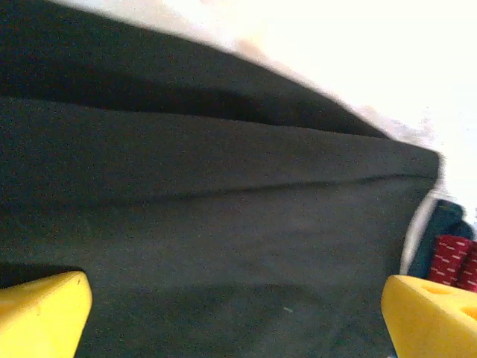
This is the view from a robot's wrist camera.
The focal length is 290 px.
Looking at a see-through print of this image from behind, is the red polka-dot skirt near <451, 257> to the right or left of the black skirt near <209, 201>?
left
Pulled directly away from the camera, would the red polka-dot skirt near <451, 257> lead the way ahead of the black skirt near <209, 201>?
yes
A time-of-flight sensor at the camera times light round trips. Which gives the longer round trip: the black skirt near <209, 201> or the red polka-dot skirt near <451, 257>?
the red polka-dot skirt
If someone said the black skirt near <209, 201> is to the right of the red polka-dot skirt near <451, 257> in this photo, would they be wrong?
yes
